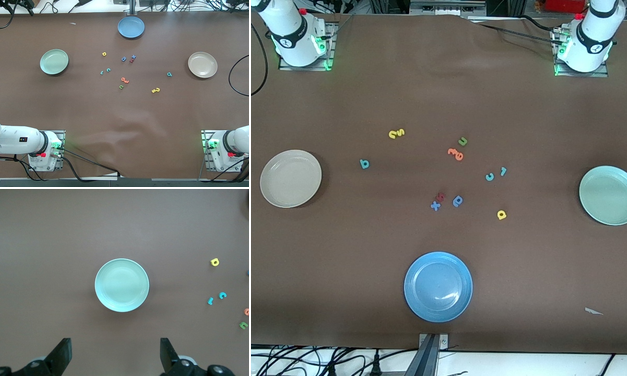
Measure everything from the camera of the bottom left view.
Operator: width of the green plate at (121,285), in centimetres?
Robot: Around 19.8 centimetres, I'd say.
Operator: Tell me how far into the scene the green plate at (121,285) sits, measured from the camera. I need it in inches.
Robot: I'd estimate 22.4 inches.
